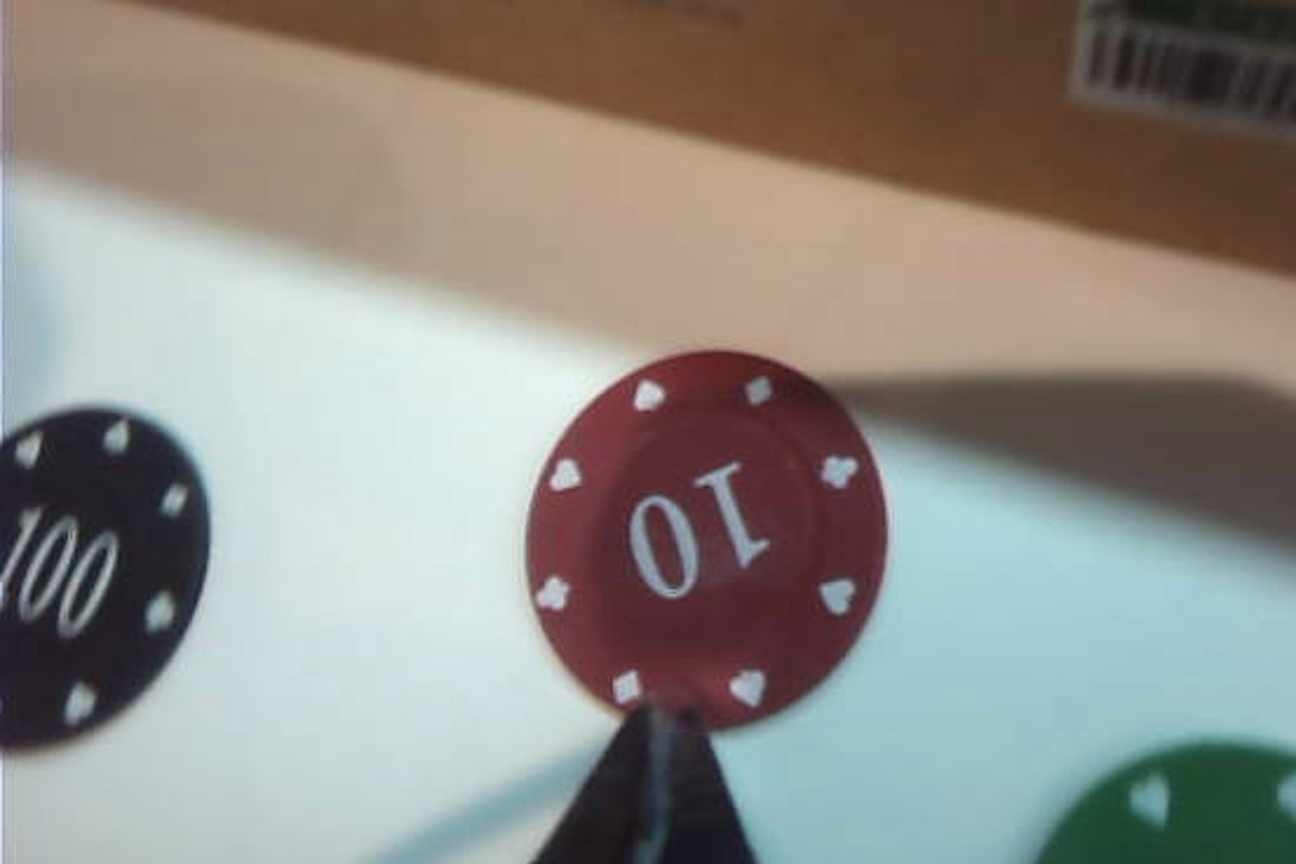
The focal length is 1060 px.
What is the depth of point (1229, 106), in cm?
8.8
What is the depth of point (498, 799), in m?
0.108
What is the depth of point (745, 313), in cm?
12.1
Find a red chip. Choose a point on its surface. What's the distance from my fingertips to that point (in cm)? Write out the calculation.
Where the fingertips would meet: at (664, 713), depth ≈ 9.6 cm
Red chip: at (707, 524), depth ≈ 11.3 cm
Forward = object depth − fingertip depth = 11.3 − 9.6 = 1.7 cm
Right of the fingertips ≈ 0.3 cm
Down from the fingertips ≈ -1.3 cm
Distance = √(forward² + right² + down²) = √(1.7² + 0.3² + (-1.3)²) = 2.2 cm
